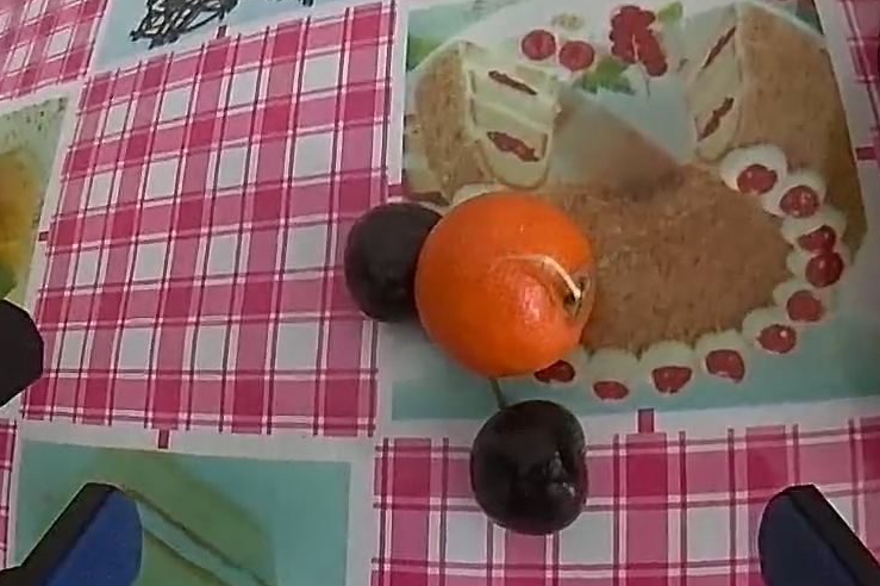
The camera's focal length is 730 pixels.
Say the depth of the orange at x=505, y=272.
Approx. 13.7 cm.
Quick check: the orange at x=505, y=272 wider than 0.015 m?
Yes.
